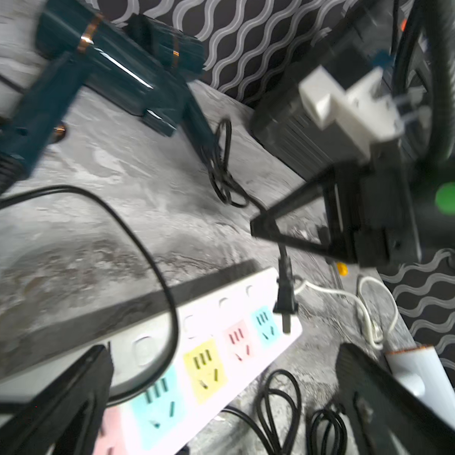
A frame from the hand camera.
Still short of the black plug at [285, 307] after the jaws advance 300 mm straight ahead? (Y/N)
N.
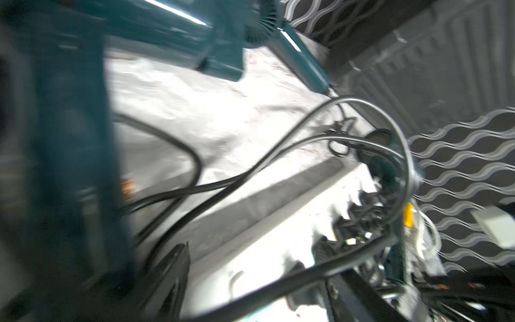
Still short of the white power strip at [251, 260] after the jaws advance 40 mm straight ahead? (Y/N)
N.
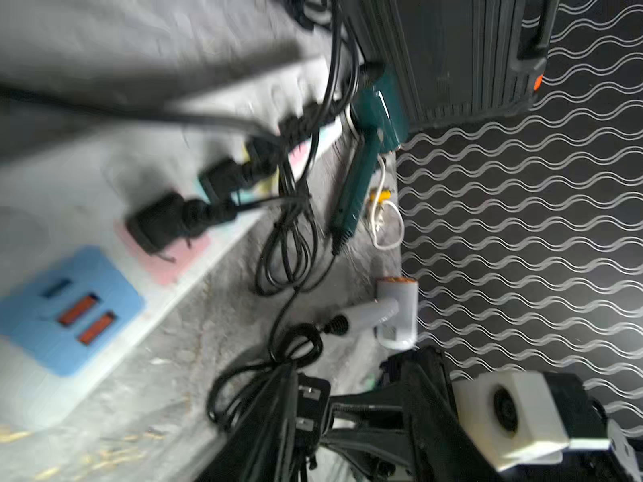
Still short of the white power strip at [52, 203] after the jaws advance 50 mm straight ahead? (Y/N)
N.
